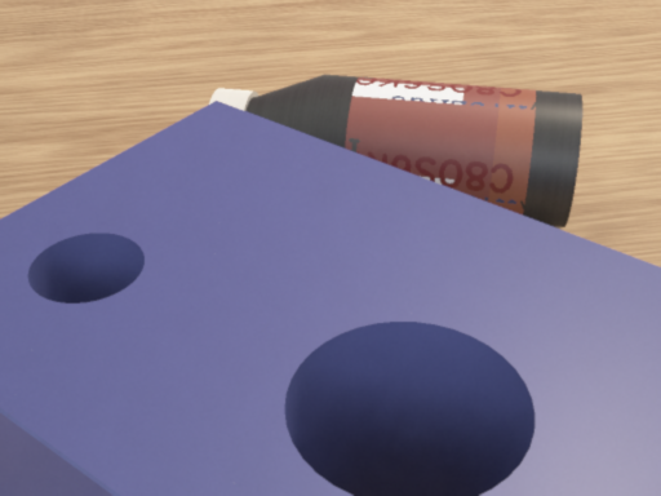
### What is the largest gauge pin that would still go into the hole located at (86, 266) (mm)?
About 24 mm.

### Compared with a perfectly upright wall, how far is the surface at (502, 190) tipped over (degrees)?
About 0°.

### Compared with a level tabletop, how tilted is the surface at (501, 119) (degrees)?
About 30°.

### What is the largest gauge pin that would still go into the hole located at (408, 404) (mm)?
About 44 mm.

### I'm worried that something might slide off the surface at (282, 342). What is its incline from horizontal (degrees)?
About 0°.

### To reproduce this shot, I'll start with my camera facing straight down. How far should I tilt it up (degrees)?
About 53°.

